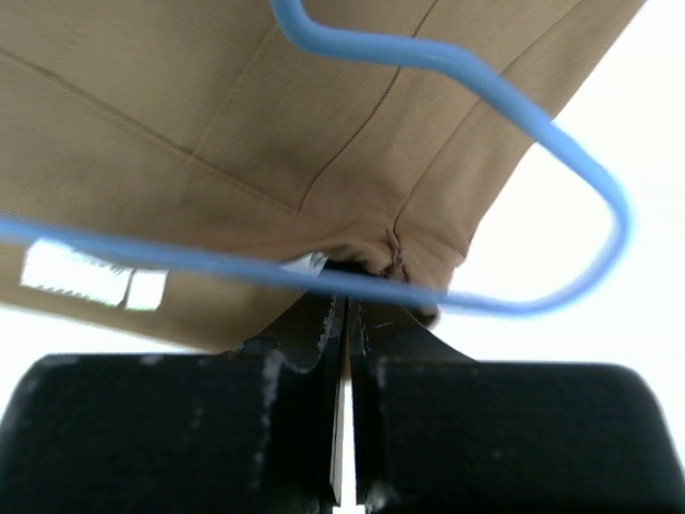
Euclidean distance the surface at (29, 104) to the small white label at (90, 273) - 6 cm.
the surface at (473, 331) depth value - 23 cm.
